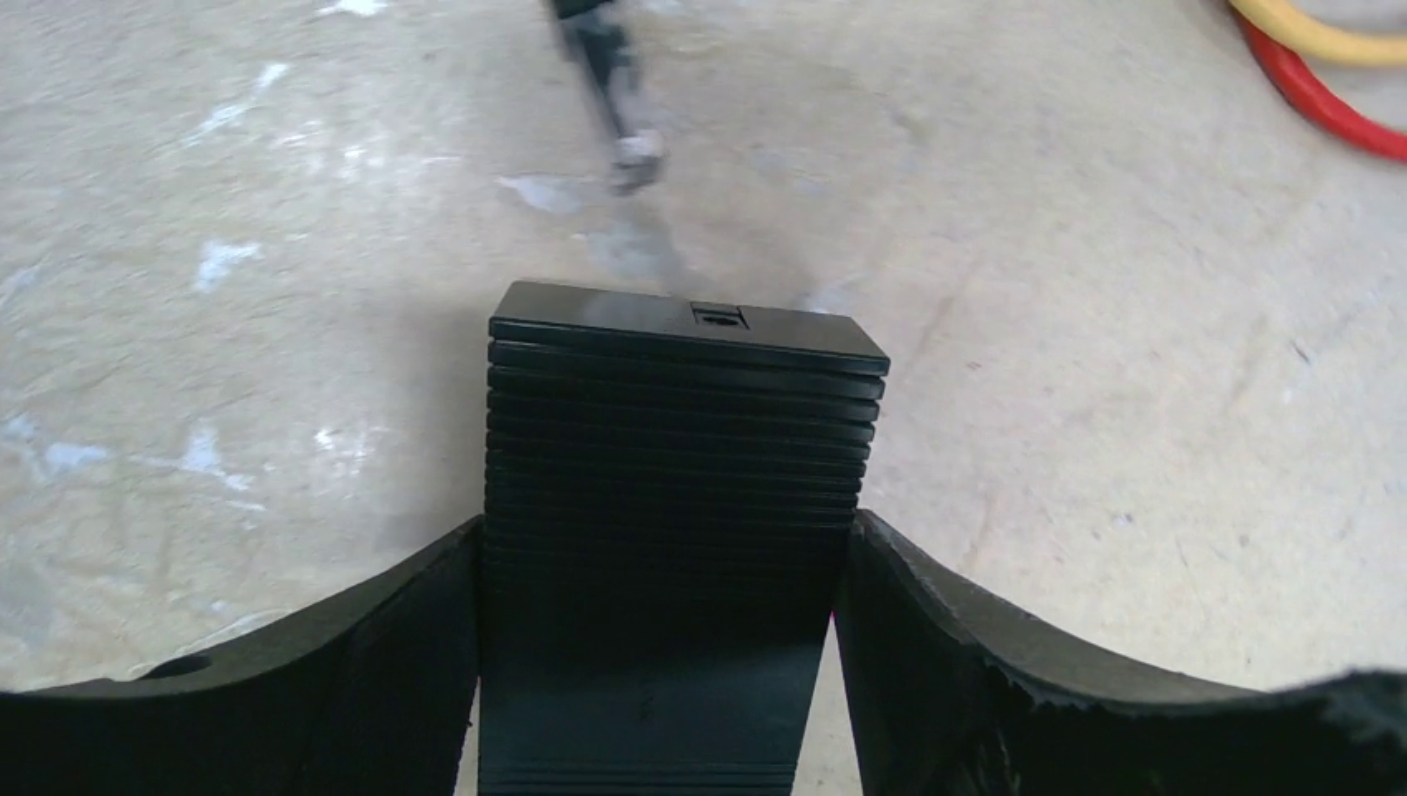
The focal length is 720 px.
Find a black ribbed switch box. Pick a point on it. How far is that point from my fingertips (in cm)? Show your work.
Where the fingertips would meet: pixel (676, 521), depth: about 14.8 cm
Black ribbed switch box: pixel (686, 410), depth: about 11.6 cm
Forward = object depth - fingertip depth = 11.6 - 14.8 = -3.2 cm
Right of the fingertips: about 0.3 cm
Down from the fingertips: about -2.3 cm
Straight-line distance = sqrt(forward^2 + right^2 + down^2) = sqrt((-3.2)^2 + 0.3^2 + (-2.3)^2) = 4.0 cm
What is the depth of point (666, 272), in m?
0.14
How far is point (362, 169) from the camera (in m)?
0.13
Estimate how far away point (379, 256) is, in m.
0.13
